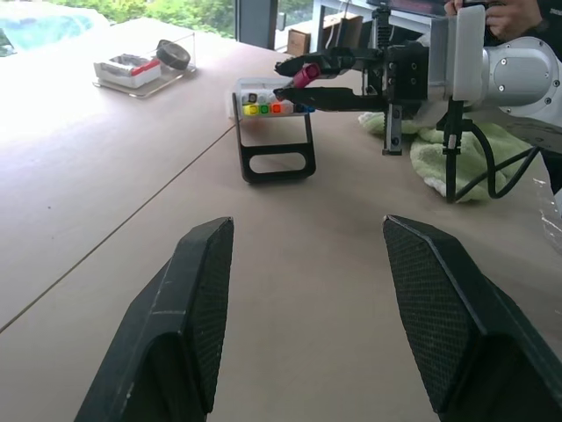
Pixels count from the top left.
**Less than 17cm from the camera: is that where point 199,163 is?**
No.

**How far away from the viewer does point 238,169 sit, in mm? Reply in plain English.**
From the lens, point 238,169 is about 373mm away.

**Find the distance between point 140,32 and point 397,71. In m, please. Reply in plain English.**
The real-world distance between point 140,32 and point 397,71 is approximately 0.580m.

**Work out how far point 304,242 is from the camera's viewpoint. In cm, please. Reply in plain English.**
The estimated depth of point 304,242 from the camera is 30.2cm.

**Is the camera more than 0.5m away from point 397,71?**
No.

